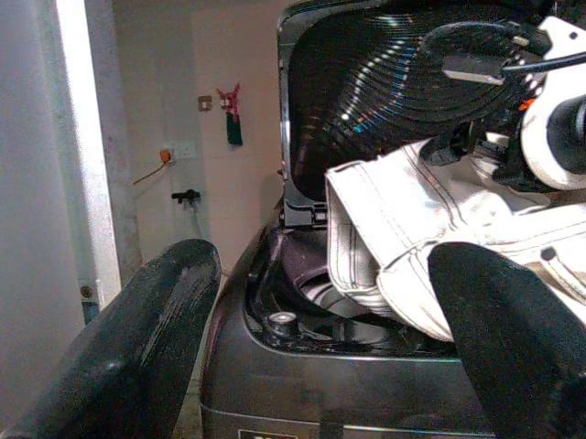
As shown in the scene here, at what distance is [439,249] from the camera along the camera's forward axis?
0.100m

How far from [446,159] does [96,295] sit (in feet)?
0.883

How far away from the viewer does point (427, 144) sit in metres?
0.318

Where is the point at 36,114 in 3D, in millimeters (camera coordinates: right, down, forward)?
(-152, -61, 217)

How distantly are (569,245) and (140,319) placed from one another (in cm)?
24.8

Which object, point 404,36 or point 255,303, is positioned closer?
point 255,303

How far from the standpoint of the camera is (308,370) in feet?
0.928

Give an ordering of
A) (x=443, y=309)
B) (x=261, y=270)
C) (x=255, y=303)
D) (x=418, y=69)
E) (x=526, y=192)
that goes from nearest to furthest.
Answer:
(x=443, y=309), (x=526, y=192), (x=255, y=303), (x=261, y=270), (x=418, y=69)

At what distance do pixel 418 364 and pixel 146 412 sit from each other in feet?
0.807

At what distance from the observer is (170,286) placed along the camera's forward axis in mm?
73

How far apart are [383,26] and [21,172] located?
0.531 m

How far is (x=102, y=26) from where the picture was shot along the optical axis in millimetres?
243

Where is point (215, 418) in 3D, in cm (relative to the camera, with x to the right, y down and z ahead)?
(-6.6, 16.3, 30.4)

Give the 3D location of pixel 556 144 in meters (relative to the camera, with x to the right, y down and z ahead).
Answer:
(0.146, -0.043, 0.209)

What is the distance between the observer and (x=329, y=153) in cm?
59.6

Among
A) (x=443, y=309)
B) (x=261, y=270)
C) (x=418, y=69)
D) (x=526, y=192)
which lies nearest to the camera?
(x=443, y=309)

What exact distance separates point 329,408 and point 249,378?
6.5 cm

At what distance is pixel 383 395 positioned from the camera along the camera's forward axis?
27.4 cm

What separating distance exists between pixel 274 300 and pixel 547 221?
0.245 metres

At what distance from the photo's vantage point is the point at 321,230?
0.638 m

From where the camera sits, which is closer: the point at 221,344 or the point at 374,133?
the point at 221,344

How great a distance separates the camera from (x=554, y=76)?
211 mm

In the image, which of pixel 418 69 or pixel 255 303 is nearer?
pixel 255 303
